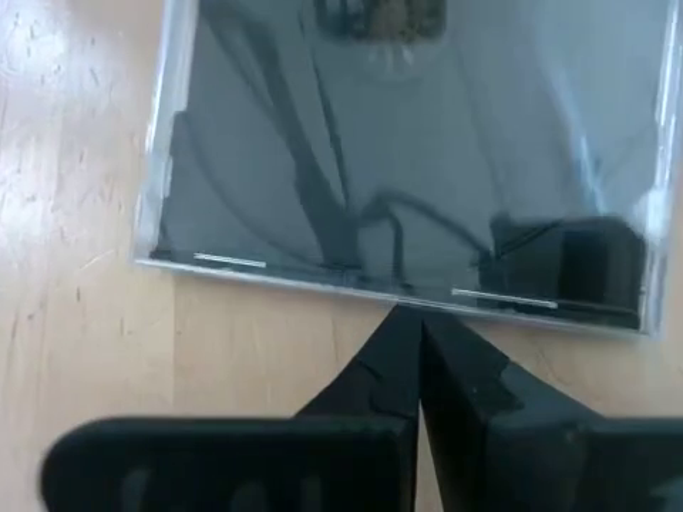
| sensor-to-point at (555, 357) distance | 9.4 cm |
| the point at (564, 350) depth (from camera) | 9.4 cm |
| the point at (117, 161) depth | 11.8 cm |
| the point at (468, 443) to the point at (555, 357) dist | 3.8 cm |
